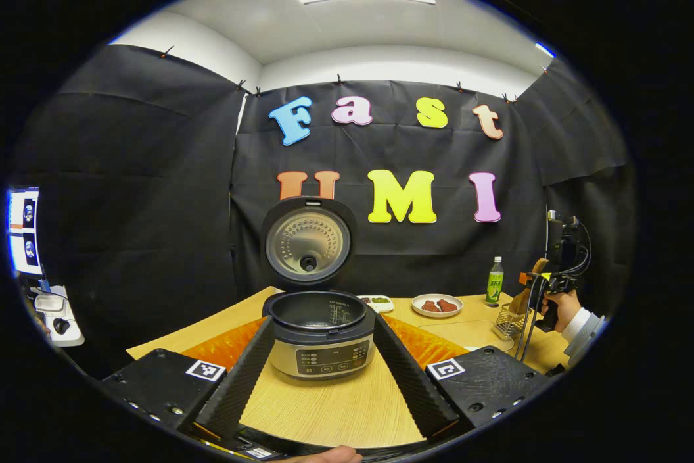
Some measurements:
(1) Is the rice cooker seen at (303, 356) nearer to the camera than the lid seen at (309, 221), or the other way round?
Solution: rice cooker
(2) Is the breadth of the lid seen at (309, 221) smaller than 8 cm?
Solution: No.
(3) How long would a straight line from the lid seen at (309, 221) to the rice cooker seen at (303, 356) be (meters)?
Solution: 0.306
